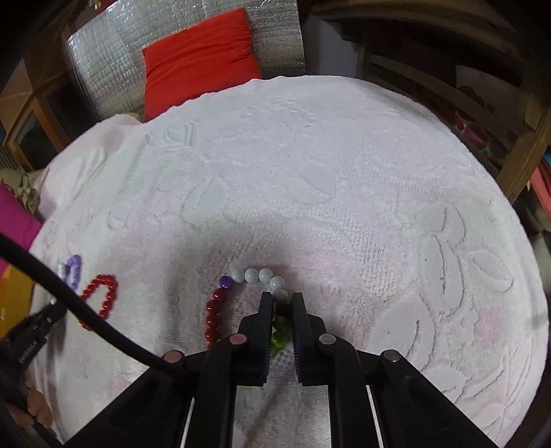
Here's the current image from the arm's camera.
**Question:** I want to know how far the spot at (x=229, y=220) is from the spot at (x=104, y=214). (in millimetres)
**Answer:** That's roughly 188 millimetres.

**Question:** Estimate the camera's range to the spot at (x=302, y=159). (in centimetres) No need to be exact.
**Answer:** The camera is 19 centimetres from the spot at (x=302, y=159).

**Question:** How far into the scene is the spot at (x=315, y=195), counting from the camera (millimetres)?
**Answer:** Its depth is about 168 millimetres.

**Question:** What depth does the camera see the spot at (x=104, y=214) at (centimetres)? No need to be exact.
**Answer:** About 20 centimetres.

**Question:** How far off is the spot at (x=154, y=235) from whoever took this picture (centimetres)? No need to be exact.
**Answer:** Roughly 17 centimetres from the viewpoint.

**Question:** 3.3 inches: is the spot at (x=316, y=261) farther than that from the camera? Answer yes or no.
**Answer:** yes

